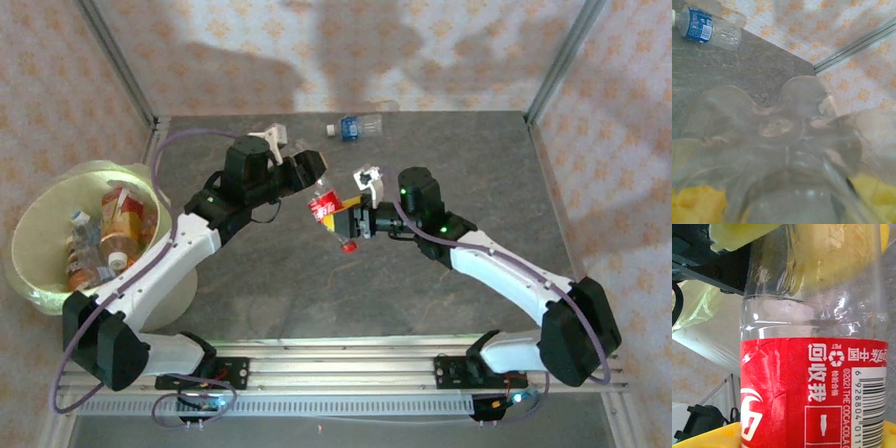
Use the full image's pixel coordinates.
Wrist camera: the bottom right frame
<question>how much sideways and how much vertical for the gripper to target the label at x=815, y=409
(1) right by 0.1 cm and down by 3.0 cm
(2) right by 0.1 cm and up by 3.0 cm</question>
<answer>2</answer>
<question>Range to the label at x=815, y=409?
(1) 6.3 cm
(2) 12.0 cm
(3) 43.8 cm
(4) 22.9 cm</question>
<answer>1</answer>
